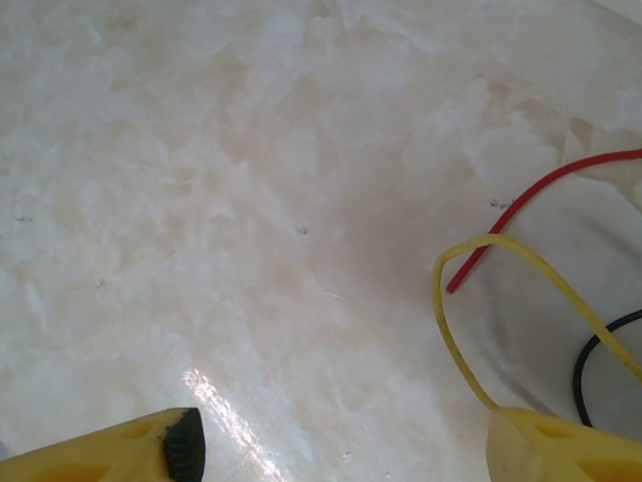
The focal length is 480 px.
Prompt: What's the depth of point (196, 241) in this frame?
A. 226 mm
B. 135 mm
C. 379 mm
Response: A. 226 mm

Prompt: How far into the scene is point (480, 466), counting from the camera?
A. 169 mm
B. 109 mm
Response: A. 169 mm

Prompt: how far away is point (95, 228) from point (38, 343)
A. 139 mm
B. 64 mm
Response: B. 64 mm

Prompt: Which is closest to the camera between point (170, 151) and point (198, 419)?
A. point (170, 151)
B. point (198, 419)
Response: B. point (198, 419)

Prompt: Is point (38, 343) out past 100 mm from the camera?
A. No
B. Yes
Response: B. Yes

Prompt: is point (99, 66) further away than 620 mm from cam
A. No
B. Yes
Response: A. No

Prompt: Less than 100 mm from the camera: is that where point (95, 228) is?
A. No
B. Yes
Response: A. No

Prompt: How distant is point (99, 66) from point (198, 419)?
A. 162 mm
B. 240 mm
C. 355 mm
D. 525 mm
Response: B. 240 mm

